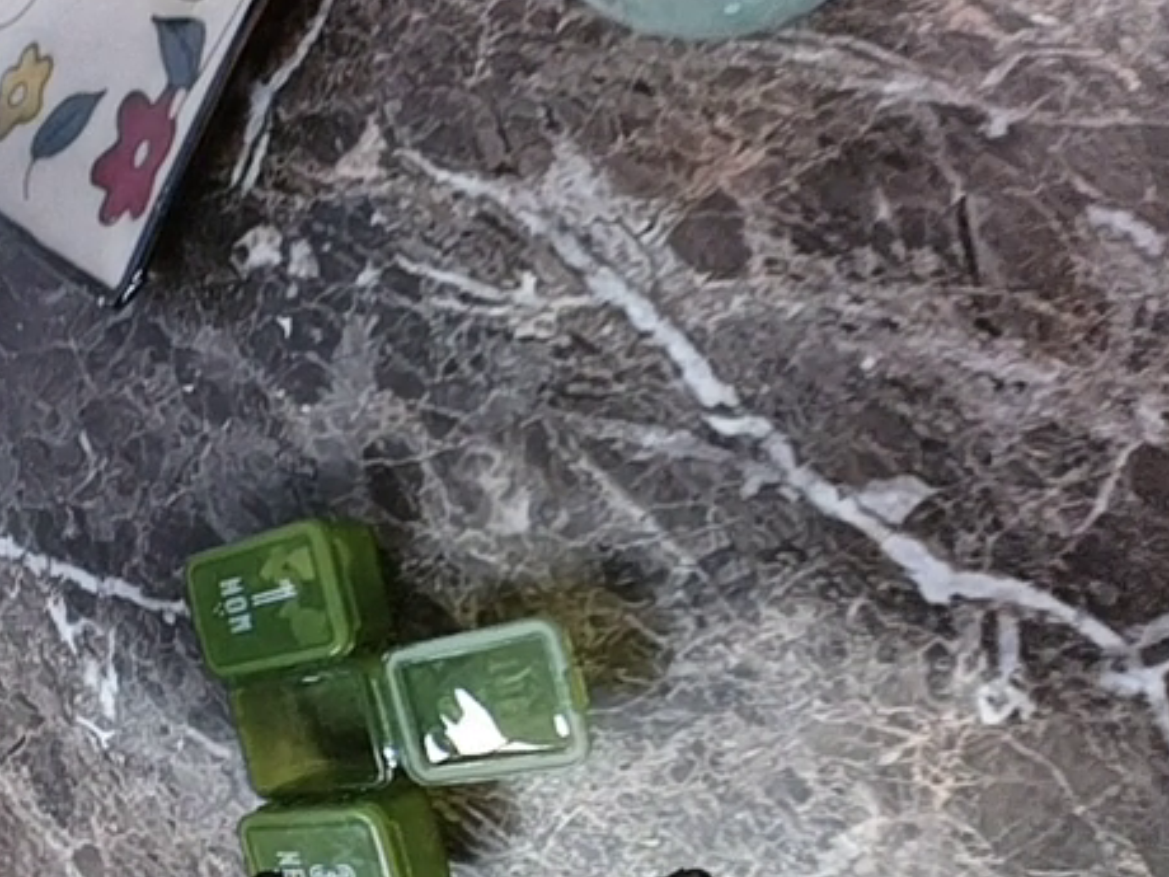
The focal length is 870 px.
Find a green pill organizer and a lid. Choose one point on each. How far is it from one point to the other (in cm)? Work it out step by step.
Green pill organizer: at (362, 863), depth ≈ 16.1 cm
Lid: at (486, 700), depth ≈ 15.9 cm
Difference in the image plane ≈ 4.3 cm
Depth difference = 16.1 - 15.9 = 0.2 cm
Total distance = sqrt(difference in the image plane^2 + depth difference^2) = sqrt(4.3^2 + 0.2^2) = 4.3 cm
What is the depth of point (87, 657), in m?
0.240
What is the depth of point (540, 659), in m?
0.153
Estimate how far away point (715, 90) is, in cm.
15.7
